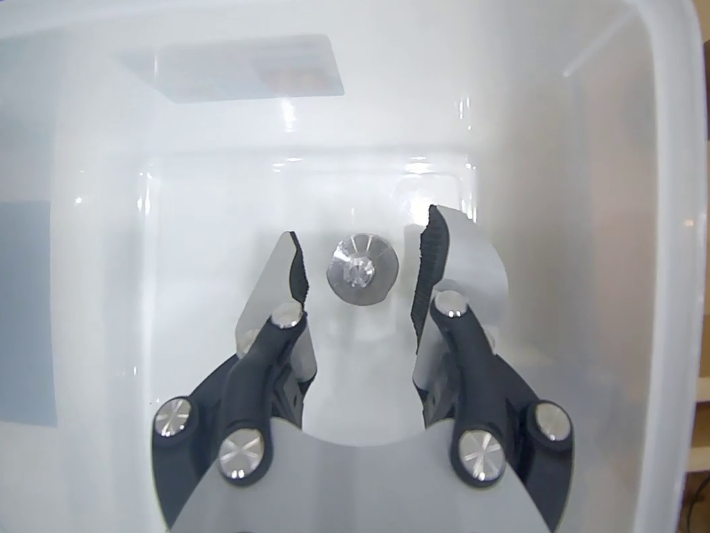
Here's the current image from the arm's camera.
**Width across the silver flanged disc located at (x=364, y=262), please.**
~2.3 cm

